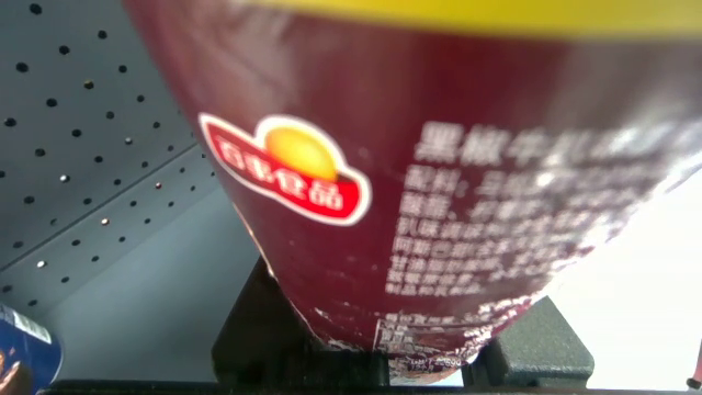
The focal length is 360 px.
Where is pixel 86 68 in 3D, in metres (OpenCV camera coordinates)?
(-0.172, -0.087, 0.231)

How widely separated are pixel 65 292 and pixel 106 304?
38mm

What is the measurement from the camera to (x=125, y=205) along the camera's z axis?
29.0 centimetres

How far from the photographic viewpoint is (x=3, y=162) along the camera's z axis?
0.723 ft

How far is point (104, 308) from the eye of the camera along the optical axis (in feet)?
1.02

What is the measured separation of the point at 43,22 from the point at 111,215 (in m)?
0.14

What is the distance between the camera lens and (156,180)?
0.989ft

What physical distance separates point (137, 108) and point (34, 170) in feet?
0.25

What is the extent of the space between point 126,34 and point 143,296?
229 millimetres

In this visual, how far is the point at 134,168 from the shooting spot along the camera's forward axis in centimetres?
28.3

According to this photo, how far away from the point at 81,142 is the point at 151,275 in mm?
142

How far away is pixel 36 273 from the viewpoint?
263 millimetres

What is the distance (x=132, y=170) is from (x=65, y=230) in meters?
0.06

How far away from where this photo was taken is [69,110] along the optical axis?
0.23 metres

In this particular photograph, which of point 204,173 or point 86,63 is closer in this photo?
point 86,63

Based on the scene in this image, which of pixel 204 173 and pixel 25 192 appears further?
pixel 204 173

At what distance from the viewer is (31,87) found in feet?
0.70

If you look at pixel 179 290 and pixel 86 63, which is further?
pixel 179 290

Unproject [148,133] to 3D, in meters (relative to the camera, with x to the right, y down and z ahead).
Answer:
(-0.159, -0.054, 0.280)

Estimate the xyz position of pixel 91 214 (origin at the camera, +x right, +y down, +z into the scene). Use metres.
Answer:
(-0.200, 0.009, 0.273)

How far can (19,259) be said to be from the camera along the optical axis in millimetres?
251
